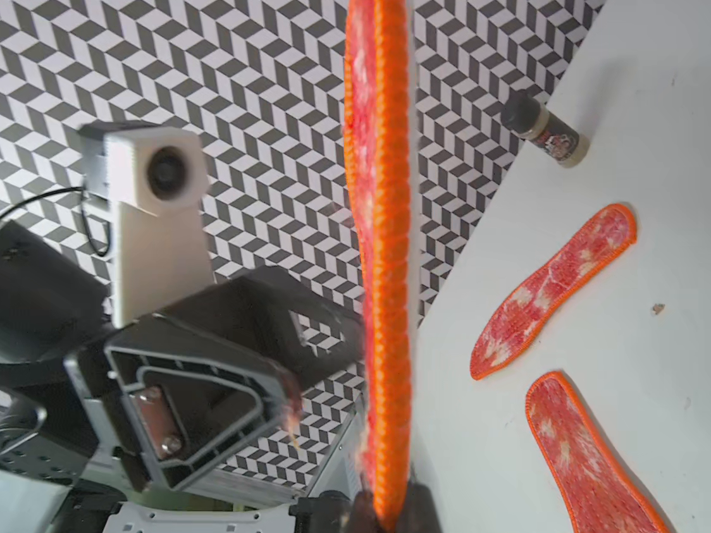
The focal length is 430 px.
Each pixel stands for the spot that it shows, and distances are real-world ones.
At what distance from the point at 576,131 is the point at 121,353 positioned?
52.0cm

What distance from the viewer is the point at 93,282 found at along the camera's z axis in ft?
0.824

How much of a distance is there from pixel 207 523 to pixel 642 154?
1.760ft

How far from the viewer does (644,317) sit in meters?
0.347

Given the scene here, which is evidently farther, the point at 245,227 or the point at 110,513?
the point at 245,227

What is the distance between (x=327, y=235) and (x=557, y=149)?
322 mm

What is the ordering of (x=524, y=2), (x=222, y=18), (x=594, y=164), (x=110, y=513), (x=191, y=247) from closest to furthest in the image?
(x=191, y=247), (x=110, y=513), (x=594, y=164), (x=222, y=18), (x=524, y=2)

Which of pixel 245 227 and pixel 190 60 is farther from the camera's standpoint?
pixel 245 227

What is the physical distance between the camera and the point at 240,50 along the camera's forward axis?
0.518 m

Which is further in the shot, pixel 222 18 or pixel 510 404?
pixel 222 18

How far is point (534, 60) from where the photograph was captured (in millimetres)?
601

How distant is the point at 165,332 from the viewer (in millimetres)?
178

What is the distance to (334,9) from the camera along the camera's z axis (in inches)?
20.72

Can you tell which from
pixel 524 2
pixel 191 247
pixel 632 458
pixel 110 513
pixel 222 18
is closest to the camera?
pixel 191 247

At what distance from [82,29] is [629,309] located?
2.019ft

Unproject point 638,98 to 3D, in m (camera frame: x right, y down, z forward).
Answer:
(0.298, -0.166, 0.438)

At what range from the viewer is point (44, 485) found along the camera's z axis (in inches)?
11.82

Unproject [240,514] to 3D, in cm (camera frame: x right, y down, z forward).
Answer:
(-11.2, 22.9, 42.4)

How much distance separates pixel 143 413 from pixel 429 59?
1.778ft

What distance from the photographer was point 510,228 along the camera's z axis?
1.788 ft

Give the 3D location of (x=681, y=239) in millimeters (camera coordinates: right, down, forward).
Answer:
(270, -22, 345)

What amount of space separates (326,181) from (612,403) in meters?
0.419

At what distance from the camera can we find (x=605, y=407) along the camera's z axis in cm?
34.9
